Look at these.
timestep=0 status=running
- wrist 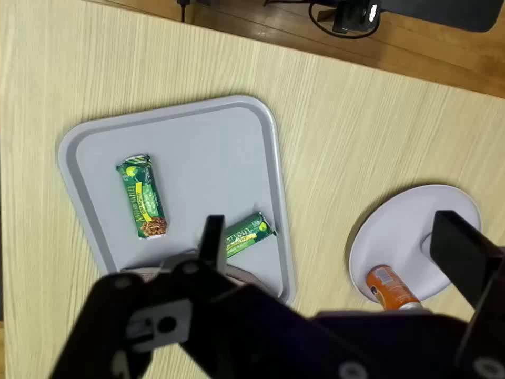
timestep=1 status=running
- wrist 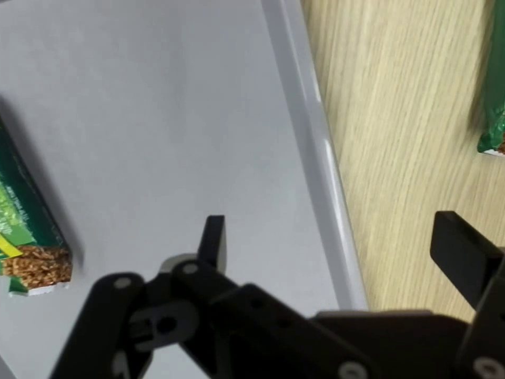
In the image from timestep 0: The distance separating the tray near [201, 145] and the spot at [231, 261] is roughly 21.6 centimetres.
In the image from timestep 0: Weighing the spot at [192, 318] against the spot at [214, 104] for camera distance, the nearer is the spot at [192, 318].
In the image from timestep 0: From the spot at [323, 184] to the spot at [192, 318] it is 54.2 centimetres.
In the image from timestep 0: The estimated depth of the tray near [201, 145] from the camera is 56.0 centimetres.
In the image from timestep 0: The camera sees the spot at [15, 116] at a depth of 50.1 centimetres.
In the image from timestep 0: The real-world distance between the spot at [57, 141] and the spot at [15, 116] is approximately 5.7 centimetres.
